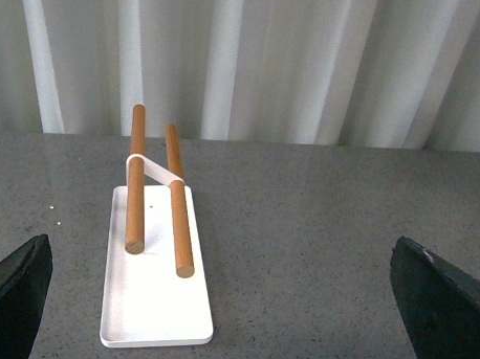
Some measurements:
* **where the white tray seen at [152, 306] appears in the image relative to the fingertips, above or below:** Below.
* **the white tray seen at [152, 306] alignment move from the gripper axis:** Left 3.5 centimeters; down 26.3 centimeters.
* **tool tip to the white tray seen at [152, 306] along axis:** 21.5 centimeters.
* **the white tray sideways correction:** Left 3.5 centimeters.
